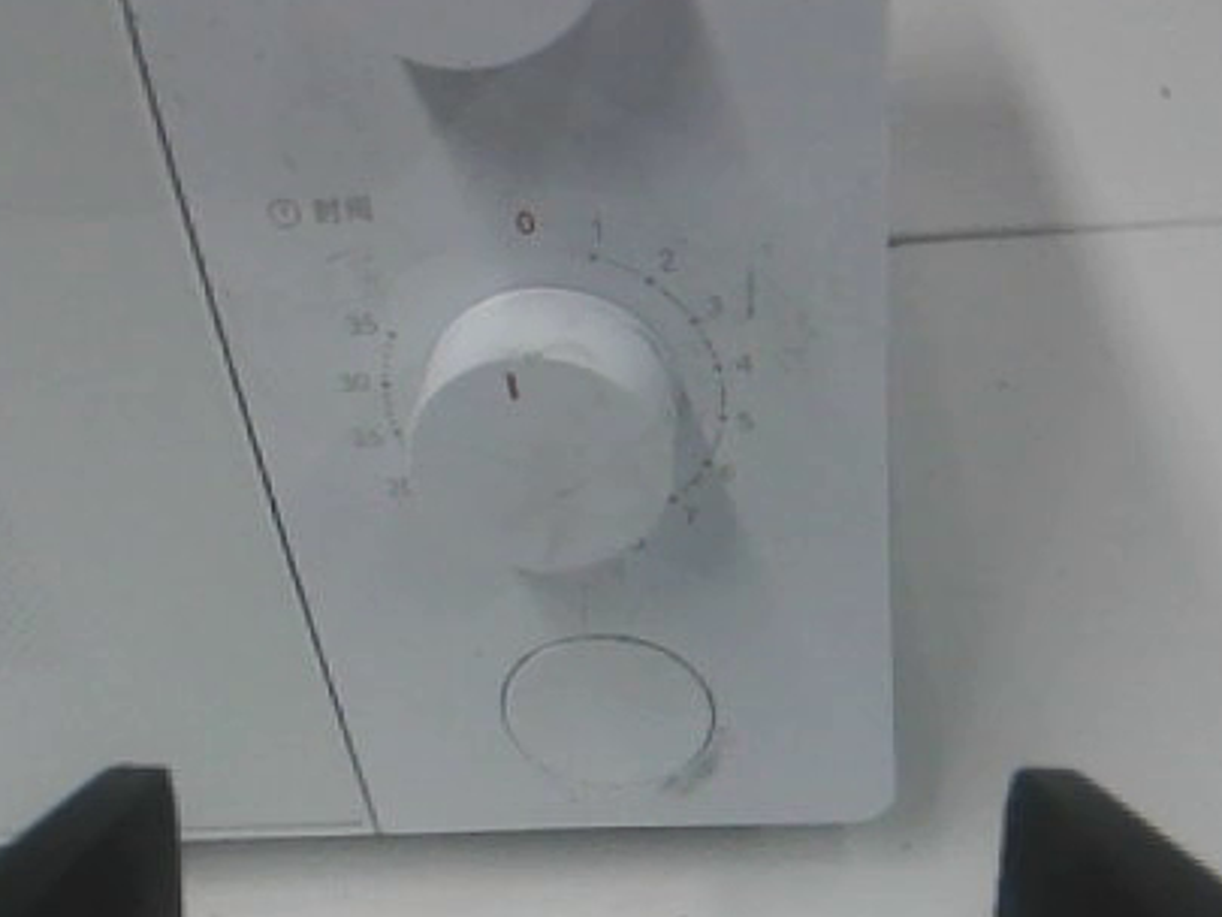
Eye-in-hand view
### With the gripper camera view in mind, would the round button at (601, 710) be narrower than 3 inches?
Yes.

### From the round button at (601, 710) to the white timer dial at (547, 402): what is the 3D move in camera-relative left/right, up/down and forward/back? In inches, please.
Left: 0.3 inches, up: 1.9 inches and back: 2.1 inches.

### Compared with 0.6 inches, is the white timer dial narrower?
No.

